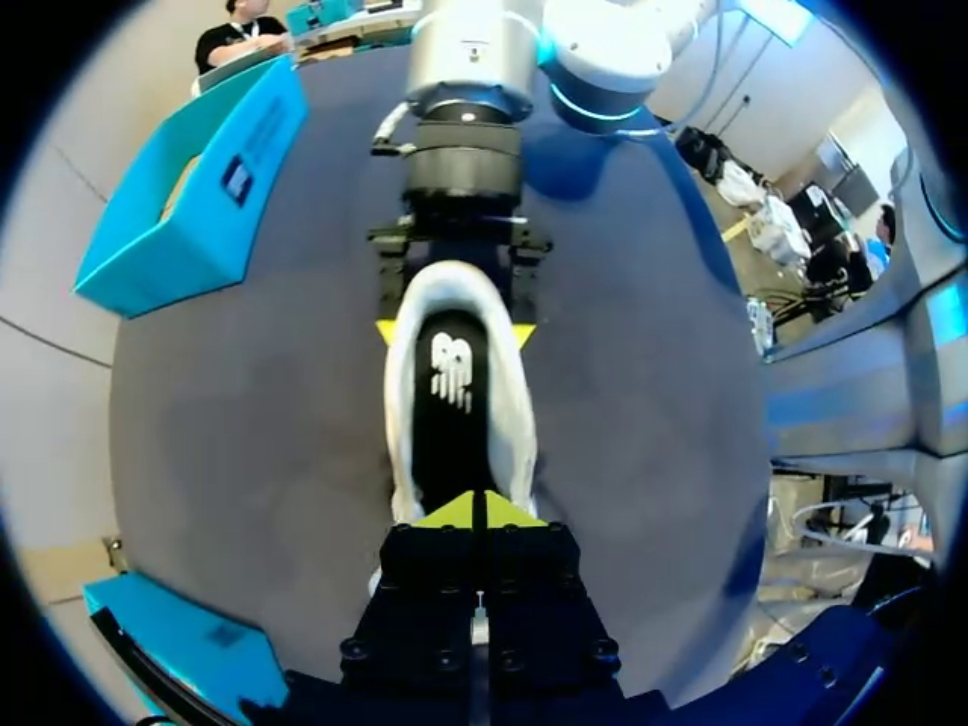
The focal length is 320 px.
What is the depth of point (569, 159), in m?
0.350
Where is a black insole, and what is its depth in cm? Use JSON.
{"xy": [451, 468], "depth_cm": 23.2}
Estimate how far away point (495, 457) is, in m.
0.227
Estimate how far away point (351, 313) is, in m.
0.288
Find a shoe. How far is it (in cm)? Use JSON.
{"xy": [459, 412], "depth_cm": 23.8}
